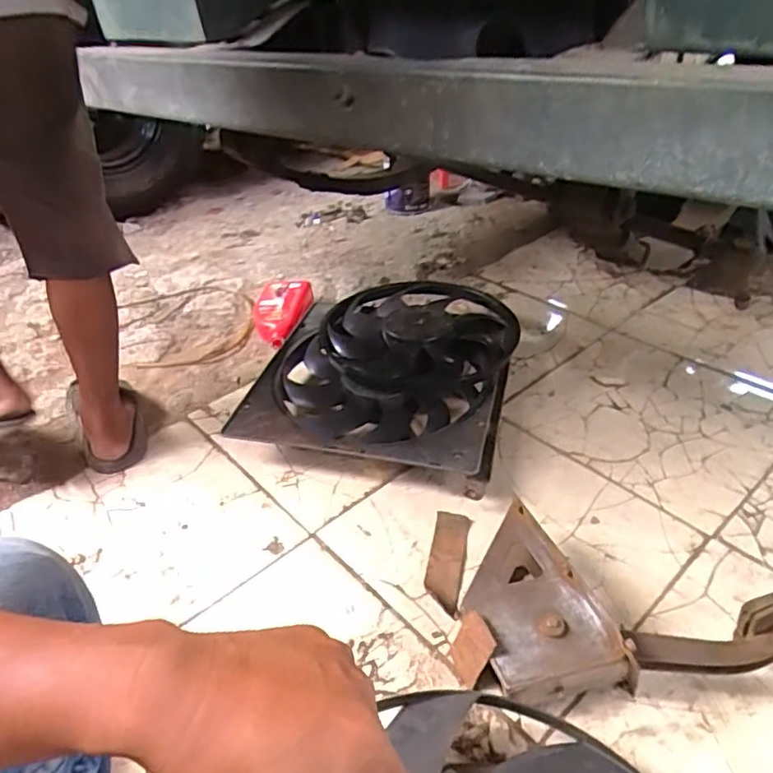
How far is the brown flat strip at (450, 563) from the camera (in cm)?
84.6
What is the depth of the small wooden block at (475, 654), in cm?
70.8
